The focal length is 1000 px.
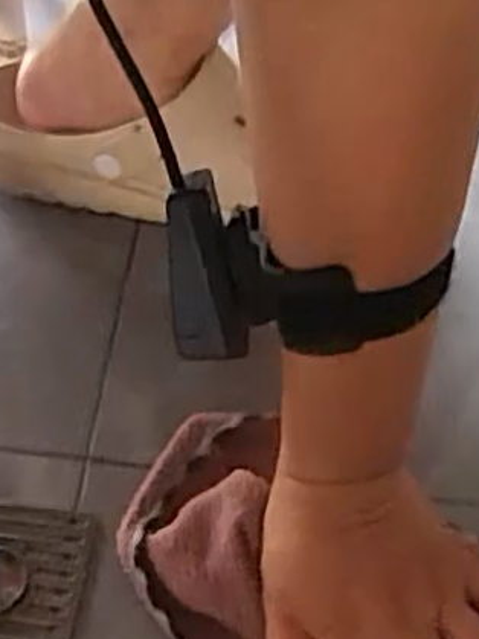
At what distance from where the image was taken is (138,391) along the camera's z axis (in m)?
0.497

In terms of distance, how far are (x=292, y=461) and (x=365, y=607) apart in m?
0.065

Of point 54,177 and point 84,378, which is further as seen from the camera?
point 54,177

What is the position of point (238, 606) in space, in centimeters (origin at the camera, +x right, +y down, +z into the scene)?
(0.0, 12.2, 41.3)

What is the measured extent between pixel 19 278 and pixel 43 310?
26mm

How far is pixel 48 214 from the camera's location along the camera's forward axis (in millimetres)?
567

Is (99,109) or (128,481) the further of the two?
(99,109)

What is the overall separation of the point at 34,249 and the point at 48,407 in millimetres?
105

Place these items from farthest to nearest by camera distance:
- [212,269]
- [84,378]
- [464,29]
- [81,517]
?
[84,378] → [81,517] → [212,269] → [464,29]

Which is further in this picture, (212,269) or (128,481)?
(128,481)

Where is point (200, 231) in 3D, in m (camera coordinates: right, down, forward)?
(-0.015, -0.032, 0.377)

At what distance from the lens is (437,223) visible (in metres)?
0.342

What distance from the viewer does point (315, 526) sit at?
1.311 ft

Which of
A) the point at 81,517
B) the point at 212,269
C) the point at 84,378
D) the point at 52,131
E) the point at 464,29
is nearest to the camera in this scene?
the point at 464,29

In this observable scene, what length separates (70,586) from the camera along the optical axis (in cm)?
43.3

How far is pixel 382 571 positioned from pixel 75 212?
27.9cm

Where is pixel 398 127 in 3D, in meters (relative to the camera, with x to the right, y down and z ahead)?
(0.048, -0.058, 0.315)

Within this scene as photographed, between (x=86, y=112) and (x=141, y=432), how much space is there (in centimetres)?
17.5

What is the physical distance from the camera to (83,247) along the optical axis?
557mm

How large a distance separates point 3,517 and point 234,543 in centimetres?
11.3

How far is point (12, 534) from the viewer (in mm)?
448

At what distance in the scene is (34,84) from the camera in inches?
21.93

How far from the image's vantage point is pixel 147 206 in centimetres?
55.8
